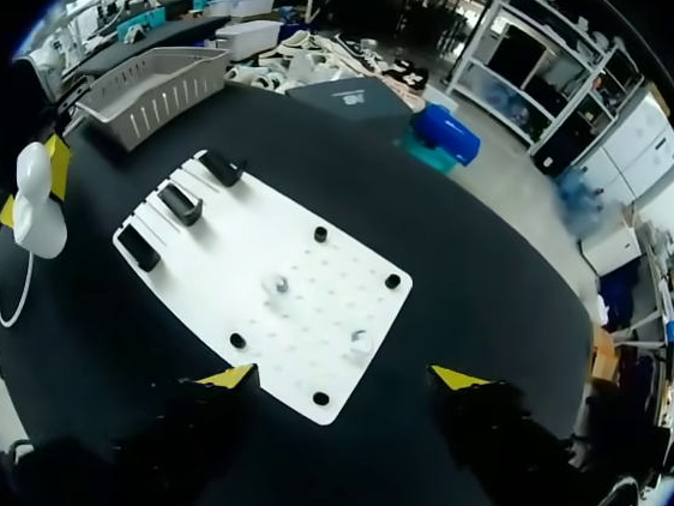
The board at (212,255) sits 0.216 meters from the camera.
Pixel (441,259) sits 0.265 meters from the camera.
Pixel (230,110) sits 0.333 meters from the camera.
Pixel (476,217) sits 0.308 meters from the camera.
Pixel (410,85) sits 0.897 meters from the camera.
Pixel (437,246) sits 0.272 meters from the camera.
